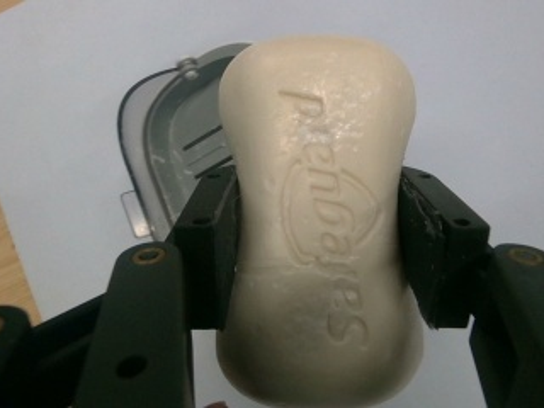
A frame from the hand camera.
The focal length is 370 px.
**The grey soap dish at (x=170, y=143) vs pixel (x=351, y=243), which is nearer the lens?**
Pretty sure it's pixel (x=351, y=243).

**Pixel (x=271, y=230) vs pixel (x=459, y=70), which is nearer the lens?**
Pretty sure it's pixel (x=271, y=230).

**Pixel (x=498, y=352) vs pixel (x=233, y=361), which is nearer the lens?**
Pretty sure it's pixel (x=498, y=352).

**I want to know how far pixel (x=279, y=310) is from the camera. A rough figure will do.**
That's 8 cm.

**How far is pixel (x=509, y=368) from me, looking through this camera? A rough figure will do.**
6 cm or so.

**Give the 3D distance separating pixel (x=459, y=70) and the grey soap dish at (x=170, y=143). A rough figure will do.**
Just about 17 cm.

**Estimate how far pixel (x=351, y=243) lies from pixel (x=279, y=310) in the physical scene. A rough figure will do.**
It comes to 2 cm.

